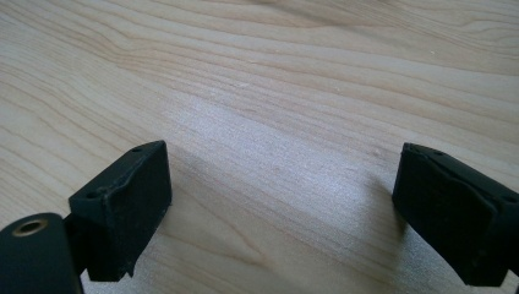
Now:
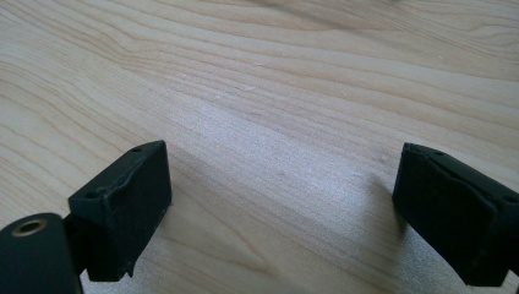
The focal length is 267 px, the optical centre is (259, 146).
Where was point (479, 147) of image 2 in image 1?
[470, 140]
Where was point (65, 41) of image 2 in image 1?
[59, 40]
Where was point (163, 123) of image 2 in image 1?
[158, 120]
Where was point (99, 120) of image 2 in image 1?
[95, 119]
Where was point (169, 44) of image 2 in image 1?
[163, 43]
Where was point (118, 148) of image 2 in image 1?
[113, 146]
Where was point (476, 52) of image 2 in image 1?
[467, 46]
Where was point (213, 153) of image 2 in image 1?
[208, 149]
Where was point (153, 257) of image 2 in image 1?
[150, 253]
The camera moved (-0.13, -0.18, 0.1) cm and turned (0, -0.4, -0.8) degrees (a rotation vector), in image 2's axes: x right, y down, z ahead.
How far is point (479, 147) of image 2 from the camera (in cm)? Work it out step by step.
Match in image 1: (470, 140)
Lens distortion: small
Corrected for the turn = (470, 140) rotated by (0, 0.4, 0.8) degrees = (473, 143)
Disparity in x = 473 − 479 = -6 px, too small to triangulate
Depth by eye ≈ 11.0 cm
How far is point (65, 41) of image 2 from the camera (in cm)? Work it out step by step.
Match in image 1: (59, 40)
Lens distortion: small
Corrected for the turn = (59, 40) rotated by (0, 0.4, 0.8) degrees = (63, 38)
Disparity in y = 38 − 41 = -3 px, too small to triangulate
Depth by eye ≈ 13.7 cm
